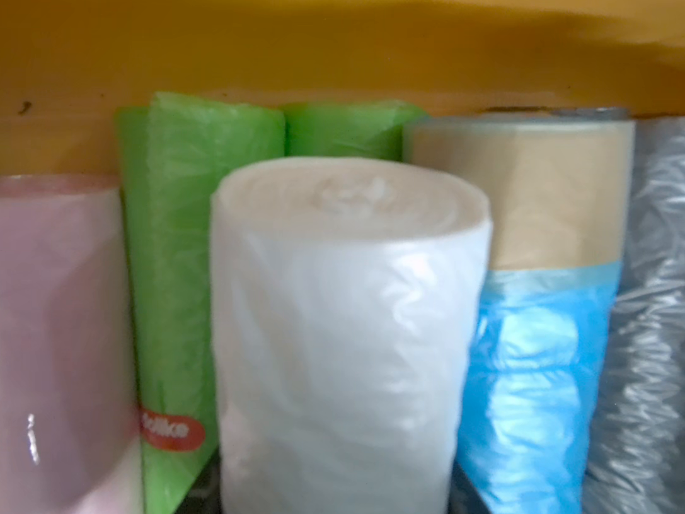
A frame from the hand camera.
3D dist pixel x=360, y=137 to pixel x=101, y=122	7.3 cm
proximity winner pixel x=117, y=511 vs pixel x=590, y=256	Pixel x=590, y=256
distance from camera to pixel x=101, y=122	11.2 cm
pixel x=360, y=137 camera distance	9.5 cm
pixel x=186, y=487 depth from viewpoint	10.8 cm
lens-to-pixel x=74, y=313 distance	9.1 cm
pixel x=137, y=322 depth value	9.9 cm
